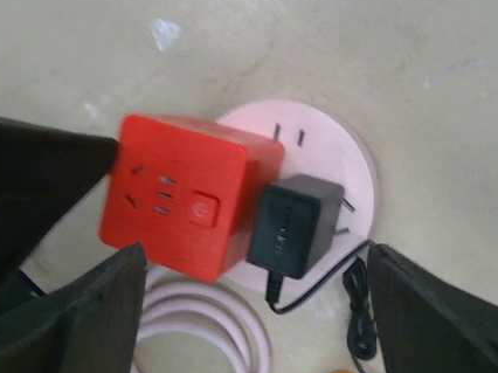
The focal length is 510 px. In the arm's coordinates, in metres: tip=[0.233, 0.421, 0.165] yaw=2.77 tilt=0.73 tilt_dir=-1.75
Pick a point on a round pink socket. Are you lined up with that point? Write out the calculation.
Round pink socket: pixel (338, 154)
Spot straight below the gripper: (285, 215)
Offset right in the picture ≈ 0.019 m
Offset up in the picture ≈ 0.019 m
Picture right, in the arm's axes = (cos(yaw), sin(yaw)) = (cos(2.77), sin(2.77)) = (-0.932, 0.363)
Picture up, in the arm's axes = (-sin(yaw), cos(yaw)) = (-0.363, -0.932)
Move = offset right · picture right + offset up · picture up = 0.019 · (-0.932, 0.363) + 0.019 · (-0.363, -0.932) = (-0.025, -0.011) m
Goal = tip + move = (0.233, 0.421) + (-0.025, -0.011) = (0.208, 0.410) m
Length of the move = √((-0.025)² + (-0.011)²) = 0.027 m
Lined up (within 0.02 m)? 0.027 ≥ 0.02, so no
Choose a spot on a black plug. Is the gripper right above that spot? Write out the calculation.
Black plug: pixel (295, 222)
Spot straight below the gripper: (285, 215)
Offset right in the picture ≈ 0.004 m
Offset up in the picture ≈ -0.003 m
Picture right, in the arm's axes = (cos(yaw), sin(yaw)) = (cos(2.77), sin(2.77)) = (-0.932, 0.363)
Picture up, in the arm's axes = (-sin(yaw), cos(yaw)) = (-0.363, -0.932)
Move = offset right · picture right + offset up · picture up = 0.004 · (-0.932, 0.363) + (-0.003) · (-0.363, -0.932) = (-0.003, 0.004) m
Goal = tip + move = (0.233, 0.421) + (-0.003, 0.004) = (0.230, 0.425) m
Length of the move = √((-0.003)² + 0.004²) = 0.005 m
Lined up (within 0.02 m)? 0.005 < 0.02, so yes
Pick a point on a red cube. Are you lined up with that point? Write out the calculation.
Red cube: pixel (186, 195)
Spot straight below the gripper: (285, 215)
Offset right in the picture ≈ -0.040 m
Offset up in the picture ≈ 0.008 m
Picture right, in the arm's axes = (cos(yaw), sin(yaw)) = (cos(2.77), sin(2.77)) = (-0.932, 0.363)
Picture up, in the arm's axes = (-sin(yaw), cos(yaw)) = (-0.363, -0.932)
Move = offset right · picture right + offset up · picture up = -0.040 · (-0.932, 0.363) + 0.008 · (-0.363, -0.932) = (0.034, -0.022) m
Goal = tip + move = (0.233, 0.421) + (0.034, -0.022) = (0.267, 0.399) m
Length of the move = √(0.034² + (-0.022)²) = 0.040 m
Lined up (within 0.02 m)? 0.040 ≥ 0.02, so no
